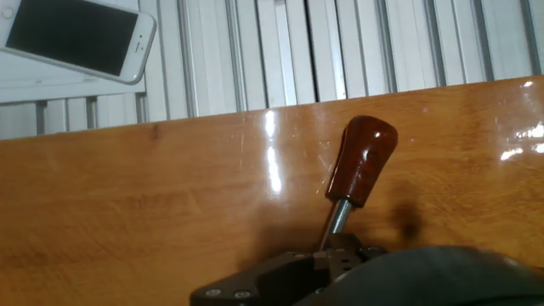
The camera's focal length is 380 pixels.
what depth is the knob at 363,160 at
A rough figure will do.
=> 12 inches
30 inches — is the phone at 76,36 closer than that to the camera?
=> yes
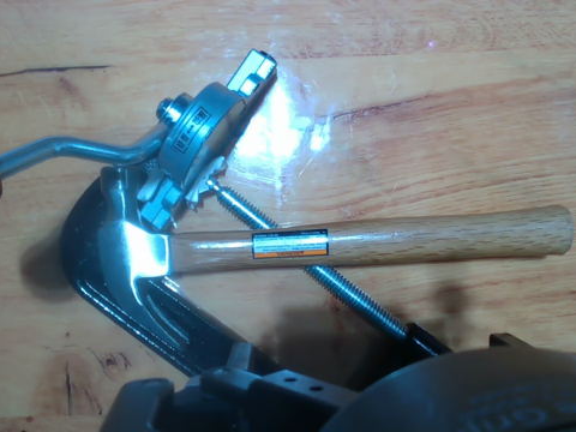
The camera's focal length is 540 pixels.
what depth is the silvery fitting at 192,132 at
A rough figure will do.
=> 13 inches
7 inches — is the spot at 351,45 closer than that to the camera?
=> no
